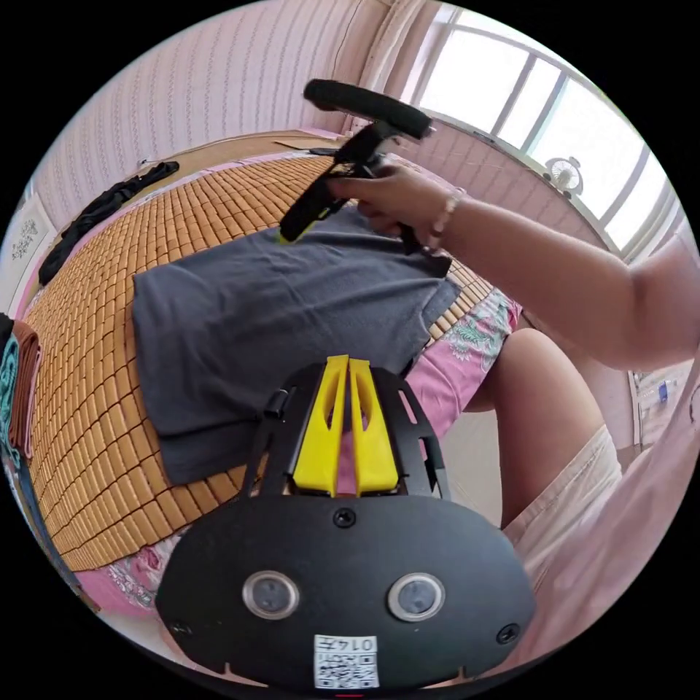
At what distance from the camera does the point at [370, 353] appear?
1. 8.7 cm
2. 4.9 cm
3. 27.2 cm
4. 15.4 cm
3

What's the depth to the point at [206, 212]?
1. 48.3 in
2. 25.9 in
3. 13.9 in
3

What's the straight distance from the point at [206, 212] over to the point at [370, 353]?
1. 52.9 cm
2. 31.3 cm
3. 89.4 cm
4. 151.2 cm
1

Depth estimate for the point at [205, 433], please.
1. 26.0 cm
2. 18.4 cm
2

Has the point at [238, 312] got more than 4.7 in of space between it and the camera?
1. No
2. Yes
2

